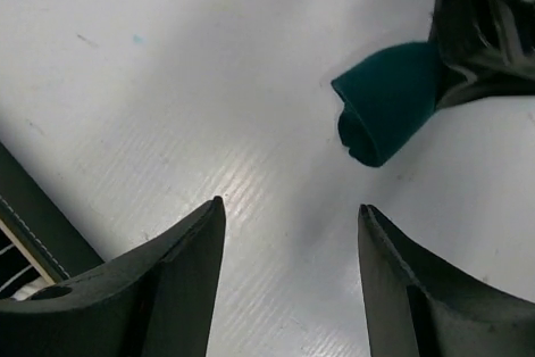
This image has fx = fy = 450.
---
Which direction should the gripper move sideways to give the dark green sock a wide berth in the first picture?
Left

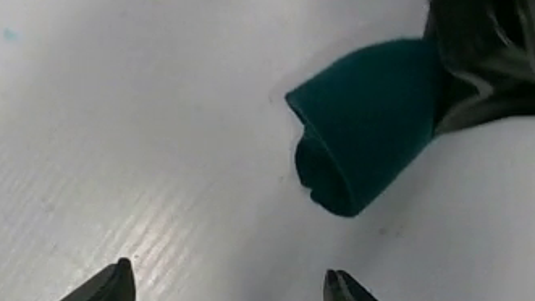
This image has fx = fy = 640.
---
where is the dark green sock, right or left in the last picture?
Right

